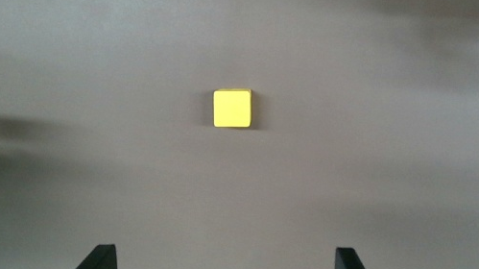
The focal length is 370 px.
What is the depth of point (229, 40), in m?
0.542
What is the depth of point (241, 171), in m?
0.571
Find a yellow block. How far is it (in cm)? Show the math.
Location: (233, 101)
Endpoints: (232, 88), (232, 127)
Span in the image = 127 - 88 = 39 px
Real span ≈ 5.3 cm
Depth = focal length × real span / span in the image = 370 × 5.3 / 39 = 50.3 cm
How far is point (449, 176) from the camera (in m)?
0.554
